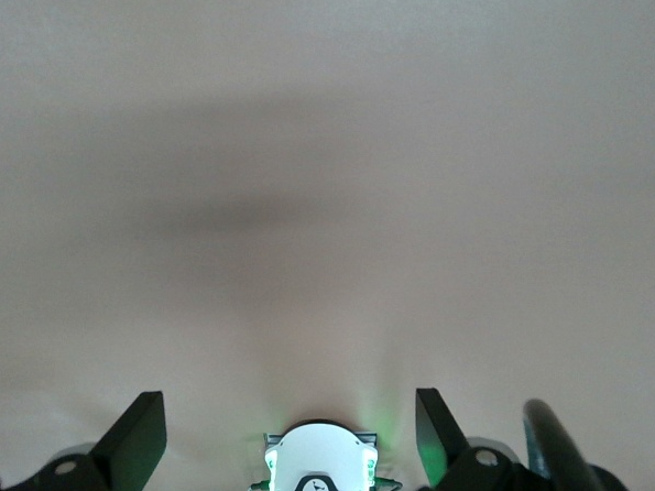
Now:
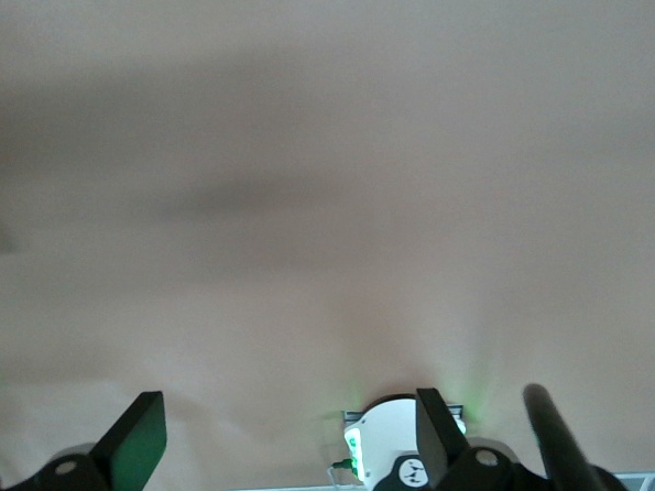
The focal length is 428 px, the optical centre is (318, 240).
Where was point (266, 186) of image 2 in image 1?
[189, 219]
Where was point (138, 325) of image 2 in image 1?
[74, 339]
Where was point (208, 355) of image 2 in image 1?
[138, 371]
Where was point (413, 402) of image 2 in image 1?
[328, 425]
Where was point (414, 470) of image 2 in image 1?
[315, 489]
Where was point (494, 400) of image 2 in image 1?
[405, 429]
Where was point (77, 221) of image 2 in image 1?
[23, 241]
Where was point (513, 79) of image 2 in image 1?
[394, 142]
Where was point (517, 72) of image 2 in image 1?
[397, 136]
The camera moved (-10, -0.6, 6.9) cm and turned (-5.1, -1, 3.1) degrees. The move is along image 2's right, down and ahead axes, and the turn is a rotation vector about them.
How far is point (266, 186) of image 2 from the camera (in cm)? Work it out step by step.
Same point in image 1: (189, 219)
Lens distortion: small
Without the rotation = (189, 219) rotated by (5.1, 1, -3.1) degrees = (194, 188)
Parallax in x = 194 − 266 = -72 px
Pixels from centre = 194 − 318 = -124 px
Depth = (focal length × move right − pixels from centre × move ahead) ÷ parallax = (428 × (-10) − (-124) × 6.9) ÷ (-72) = (-4280 − (-855.6)) ÷ (-72) = -3424.4 ÷ (-72) = 47.6 cm
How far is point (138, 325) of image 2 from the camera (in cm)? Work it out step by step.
Same point in image 1: (74, 339)
Lens distortion: small
Without the rotation = (74, 339) rotated by (5.1, 1, -3.1) degrees = (92, 311)
Parallax in x = 92 − 138 = -46 px
Pixels from centre = 92 − 318 = -226 px
Depth = (focal length × move right − pixels from centre × move ahead) ÷ parallax = (428 × (-10) − (-226) × 6.9) ÷ (-46) = (-4280 − (-1559.4)) ÷ (-46) = -2720.6 ÷ (-46) = 59.1 cm
